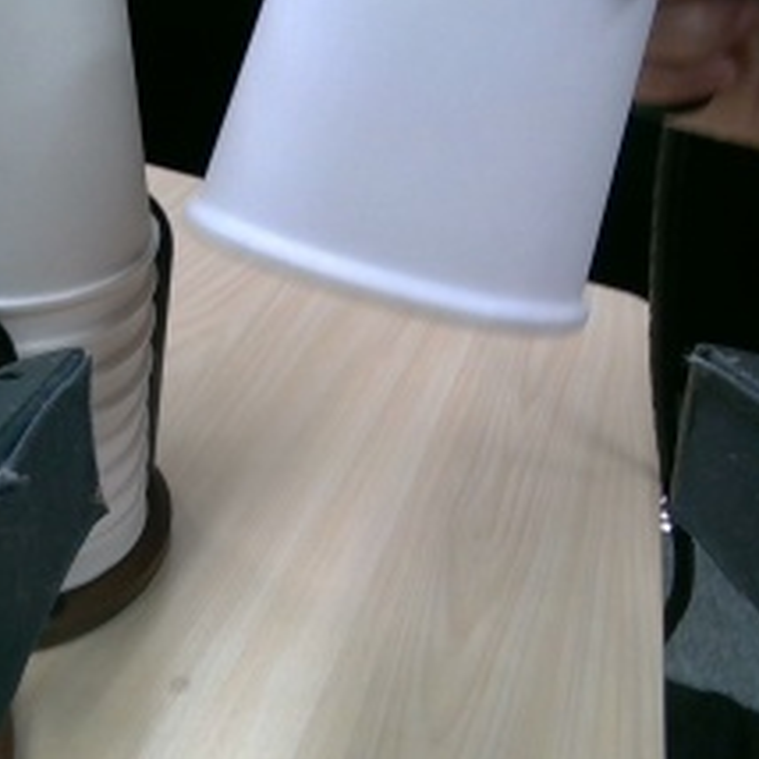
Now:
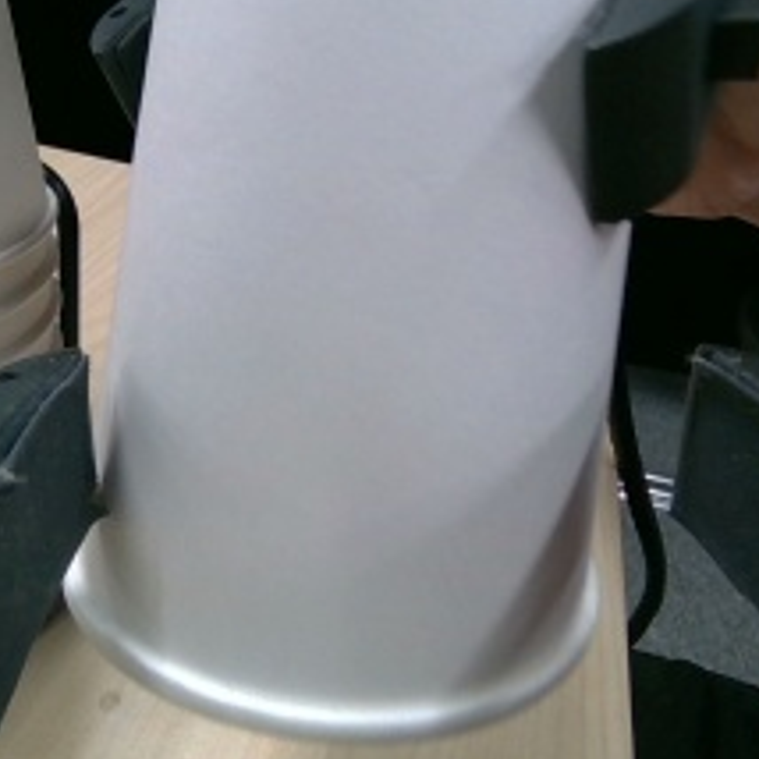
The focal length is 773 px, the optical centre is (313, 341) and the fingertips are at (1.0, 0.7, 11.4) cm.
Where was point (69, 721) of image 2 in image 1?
[143, 700]
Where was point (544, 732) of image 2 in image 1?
[582, 718]
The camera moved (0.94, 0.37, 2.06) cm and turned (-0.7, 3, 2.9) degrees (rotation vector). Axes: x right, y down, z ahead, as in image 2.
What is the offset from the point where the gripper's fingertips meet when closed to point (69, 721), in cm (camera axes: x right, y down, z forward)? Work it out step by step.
Same point in image 1: (143, 700)
Lens distortion: small
Corrected for the turn = (143, 700) rotated by (0.7, -3, -2.9) degrees = (120, 702)
Parallax in x = 120 - 69 = 51 px
Pixels from centre = 120 - 313 = -193 px
Depth = (focal length × move right - pixels from centre × move ahead) / parallax = (773 × 0.94 - (-193) × 2.06) / 51 = (726.62 - (-397.58)) / 51 = 1124.2 / 51 = 22.0 cm
Right of the camera = (x - centre x) × depth / focal length = (69 - 313) × 22.0 / 773 = -6.9 cm
Down from the camera = (y - centre y) × depth / focal length = (721 - 341) × 22.0 / 773 = 10.8 cm
From the fingertips = (right, down, depth) - fingertips = (-6.9, 10.8, 22.0) - (1.0, 0.7, 11.4) = (-7.9, 10.1, 10.6) cm
If I closed now, would that point be between the fingertips? no
